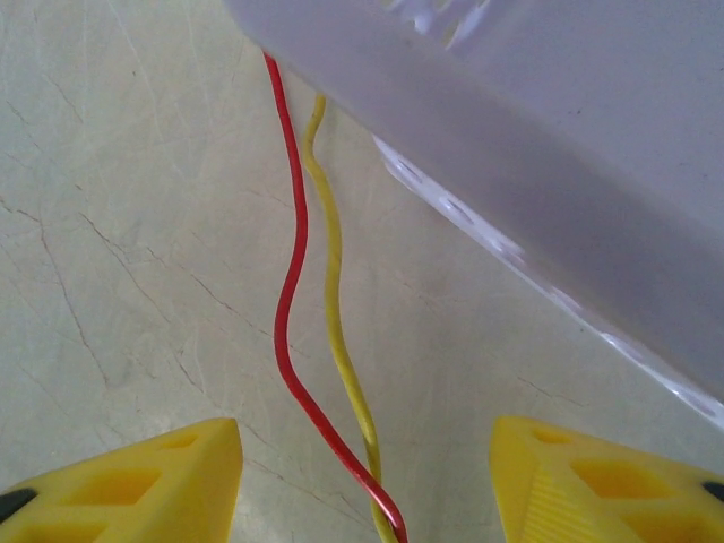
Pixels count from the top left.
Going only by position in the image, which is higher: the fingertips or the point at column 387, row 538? the fingertips
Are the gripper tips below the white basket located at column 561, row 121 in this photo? yes
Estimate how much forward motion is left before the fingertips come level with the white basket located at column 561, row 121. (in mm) approximately 57 mm
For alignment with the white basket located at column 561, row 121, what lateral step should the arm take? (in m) right 0.053 m
